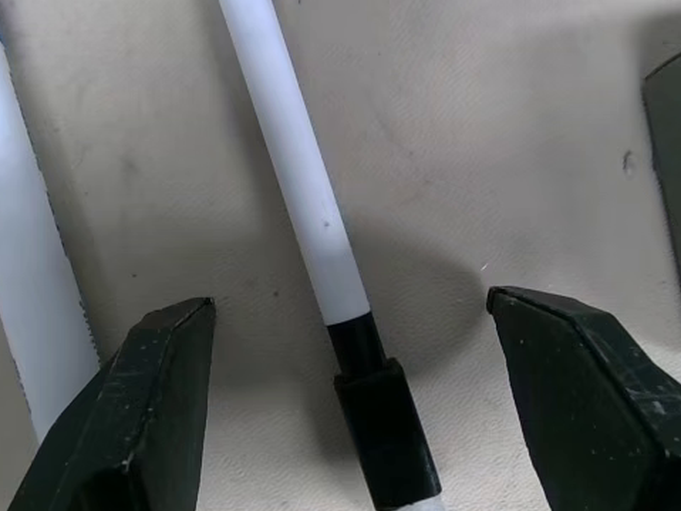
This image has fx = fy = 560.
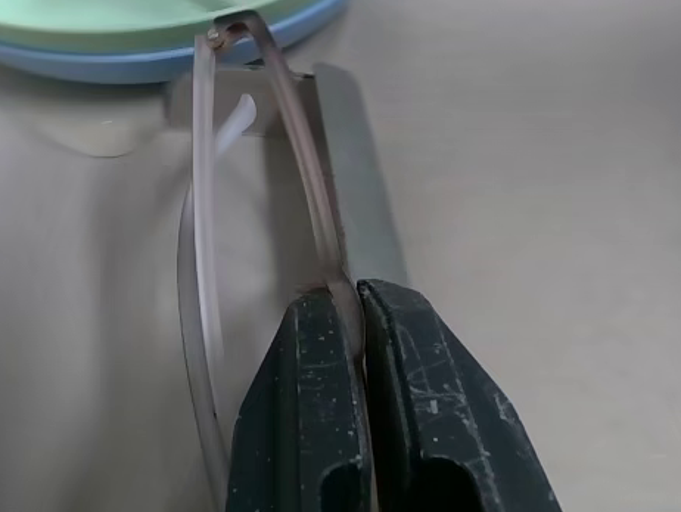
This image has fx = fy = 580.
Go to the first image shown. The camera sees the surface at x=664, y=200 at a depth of 12 cm.
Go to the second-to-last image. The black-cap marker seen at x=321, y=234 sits 10 cm from the camera.
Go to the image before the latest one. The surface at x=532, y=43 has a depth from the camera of 12 cm.
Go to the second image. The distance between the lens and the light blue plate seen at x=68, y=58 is 16 cm.
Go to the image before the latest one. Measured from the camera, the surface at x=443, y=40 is 11 cm away.
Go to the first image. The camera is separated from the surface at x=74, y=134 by 10 cm.
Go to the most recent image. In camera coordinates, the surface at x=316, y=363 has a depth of 7 cm.
